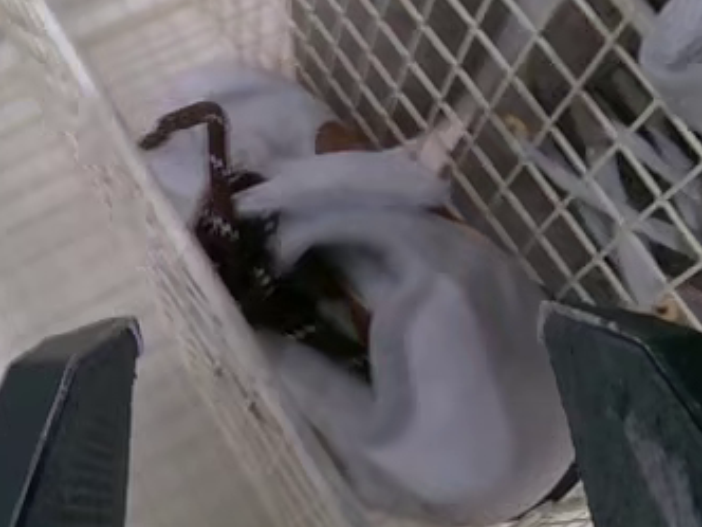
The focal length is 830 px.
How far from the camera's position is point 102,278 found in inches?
11.27

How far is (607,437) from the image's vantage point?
8.7 centimetres

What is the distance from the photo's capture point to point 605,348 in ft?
0.286

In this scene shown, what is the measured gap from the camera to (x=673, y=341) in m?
0.080

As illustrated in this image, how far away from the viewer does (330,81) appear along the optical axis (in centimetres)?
28.9

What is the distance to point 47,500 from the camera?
6.3 cm

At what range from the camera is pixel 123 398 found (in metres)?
0.092

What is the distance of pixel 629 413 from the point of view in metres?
0.082

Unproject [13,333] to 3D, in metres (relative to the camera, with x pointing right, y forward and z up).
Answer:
(-0.118, 0.274, -0.024)

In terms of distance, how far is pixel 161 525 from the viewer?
0.259 m

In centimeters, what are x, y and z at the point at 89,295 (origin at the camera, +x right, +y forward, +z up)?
(-9.3, 28.3, -1.1)
